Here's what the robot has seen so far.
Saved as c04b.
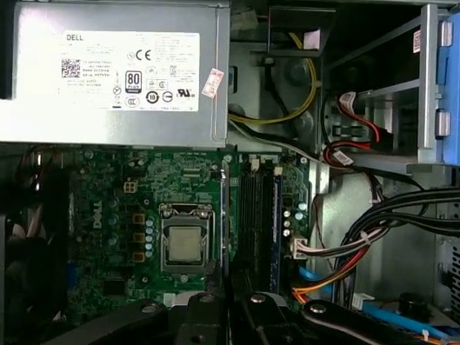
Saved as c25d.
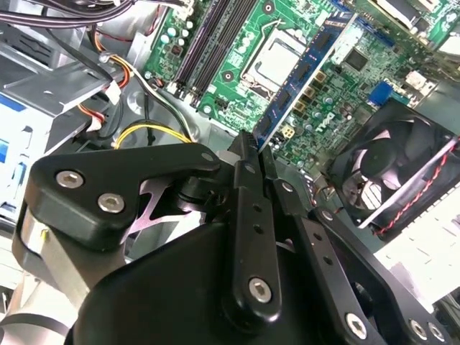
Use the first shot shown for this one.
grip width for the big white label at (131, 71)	4.2 cm.
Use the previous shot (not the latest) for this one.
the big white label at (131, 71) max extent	7.4 cm.
